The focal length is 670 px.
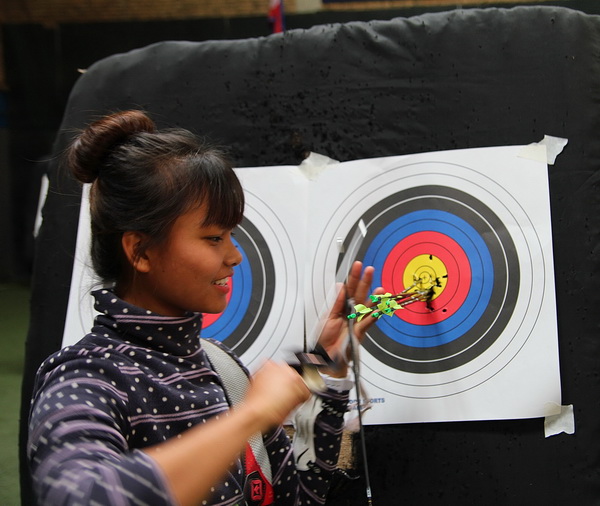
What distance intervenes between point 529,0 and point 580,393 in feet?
6.38

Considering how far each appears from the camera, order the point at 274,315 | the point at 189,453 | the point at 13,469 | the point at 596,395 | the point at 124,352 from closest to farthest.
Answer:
the point at 189,453, the point at 124,352, the point at 596,395, the point at 274,315, the point at 13,469

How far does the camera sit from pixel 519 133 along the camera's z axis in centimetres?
116

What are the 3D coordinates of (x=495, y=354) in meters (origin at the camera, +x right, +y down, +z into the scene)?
(0.33, 0.17, 1.14)

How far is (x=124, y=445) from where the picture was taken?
0.69 meters

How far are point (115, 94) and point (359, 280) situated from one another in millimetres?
697

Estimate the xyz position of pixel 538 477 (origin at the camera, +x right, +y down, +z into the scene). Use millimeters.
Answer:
(381, 359, 1077)

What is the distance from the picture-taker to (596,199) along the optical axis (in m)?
1.12

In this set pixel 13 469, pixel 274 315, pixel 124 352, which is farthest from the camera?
pixel 13 469

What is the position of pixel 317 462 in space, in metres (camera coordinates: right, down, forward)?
(0.03, 0.33, 1.05)

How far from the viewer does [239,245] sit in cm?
133

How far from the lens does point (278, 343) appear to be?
4.15 feet

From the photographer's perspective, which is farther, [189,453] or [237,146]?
[237,146]

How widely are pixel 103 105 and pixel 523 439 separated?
1043 mm

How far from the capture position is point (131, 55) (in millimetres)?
1432

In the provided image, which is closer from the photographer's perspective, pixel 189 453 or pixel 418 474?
pixel 189 453

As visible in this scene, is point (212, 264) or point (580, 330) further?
point (580, 330)

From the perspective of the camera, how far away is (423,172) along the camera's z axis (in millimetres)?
1223

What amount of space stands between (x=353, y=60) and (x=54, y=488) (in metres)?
0.94

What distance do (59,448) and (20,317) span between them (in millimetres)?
1873

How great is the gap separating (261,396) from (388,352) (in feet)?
1.72

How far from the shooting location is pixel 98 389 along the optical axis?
732 millimetres

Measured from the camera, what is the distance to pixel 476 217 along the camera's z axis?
3.91 feet
